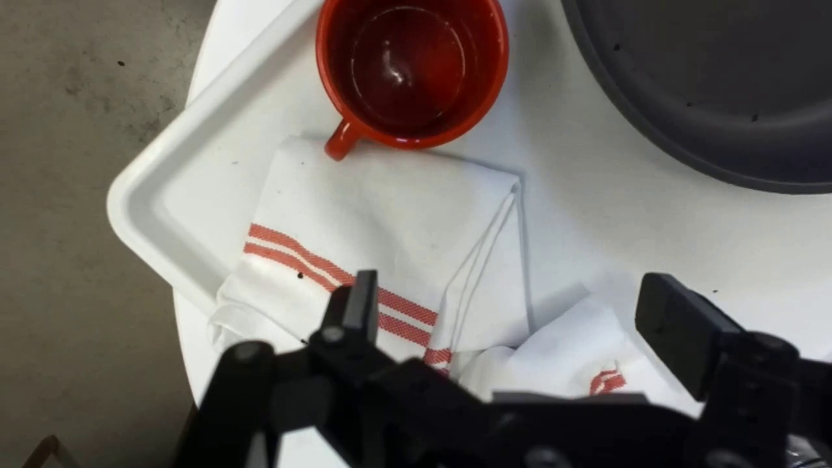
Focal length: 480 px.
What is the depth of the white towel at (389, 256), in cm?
33.4
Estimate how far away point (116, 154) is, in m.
1.04
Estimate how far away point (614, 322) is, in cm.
29.3
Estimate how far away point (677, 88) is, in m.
0.31
